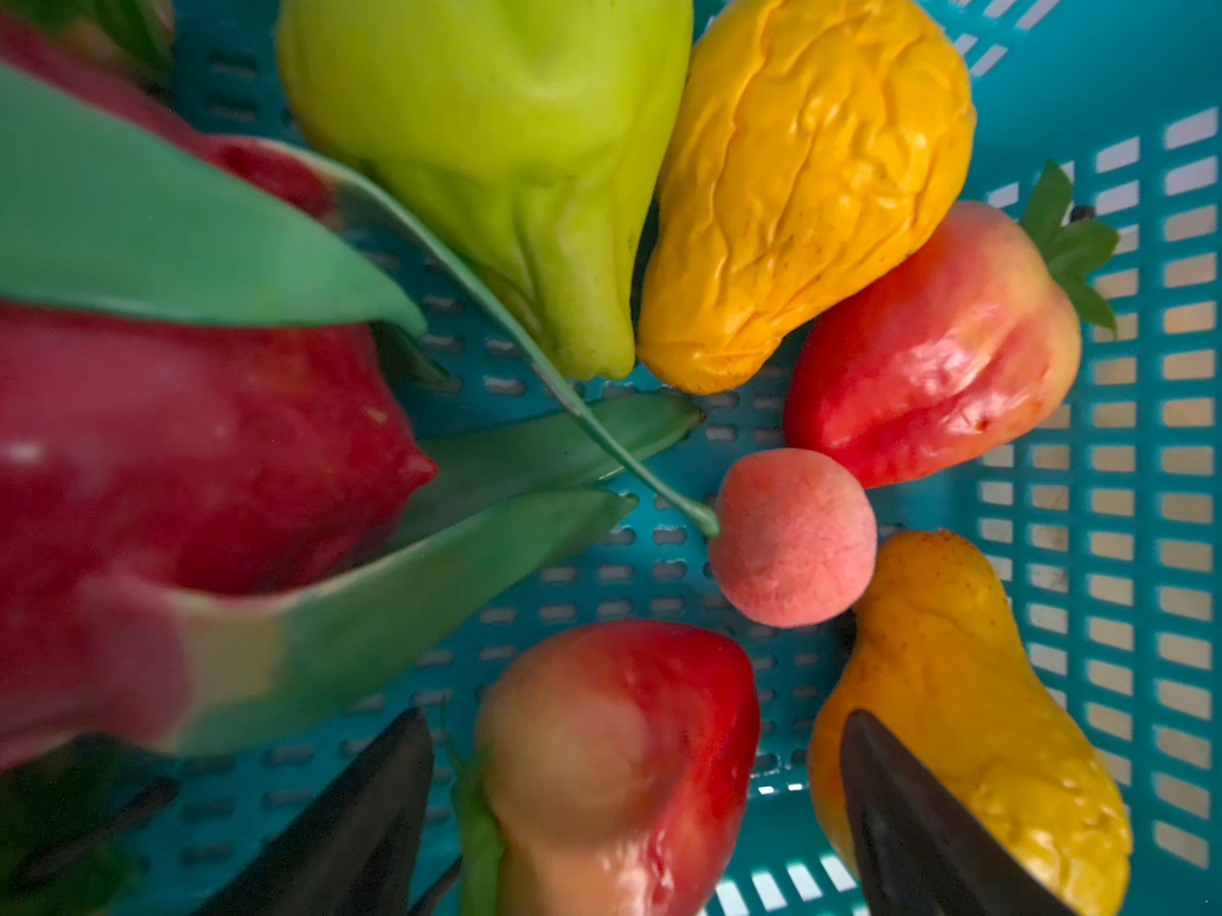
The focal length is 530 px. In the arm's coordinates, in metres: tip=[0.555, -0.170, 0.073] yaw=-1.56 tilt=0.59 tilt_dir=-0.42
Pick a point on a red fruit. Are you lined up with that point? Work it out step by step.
Red fruit: at (616, 735)
Where the gripper would land: (634, 741)
Offset right in the image ~ -0.003 m
Offset up in the image ~ 0.001 m
Image right, in the arm's axes = (cos(yaw), sin(yaw)) = (cos(-1.56), sin(-1.56)) = (0.011, -1.000)
Image up, in the arm's axes = (-sin(yaw), cos(yaw)) = (1.000, 0.011)
Move = offset right * image right + offset up * image up = -0.003 * (0.011, -1.000) + 0.001 * (1.000, 0.011) = (0.001, 0.003) m
New position = tip + move = (0.555, -0.170) + (0.001, 0.003) = (0.556, -0.167) m
Length of the move = sqrt(0.001**2 + 0.003**2) = 0.003 m
Lined up (within 0.02 m)? 0.003 < 0.02, so yes
